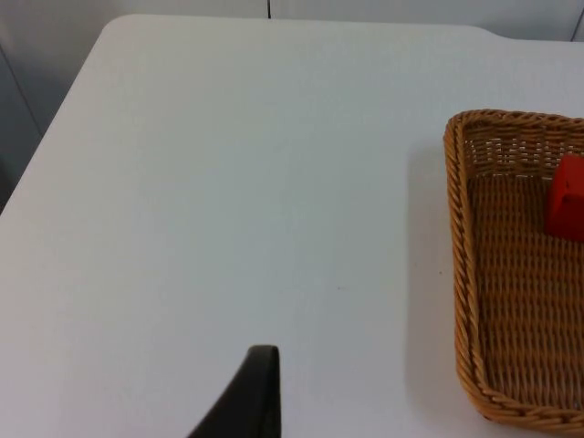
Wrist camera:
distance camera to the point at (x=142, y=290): 46.9 cm.
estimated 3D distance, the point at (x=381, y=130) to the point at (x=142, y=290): 30.0 cm.
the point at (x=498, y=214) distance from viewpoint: 50.4 cm.
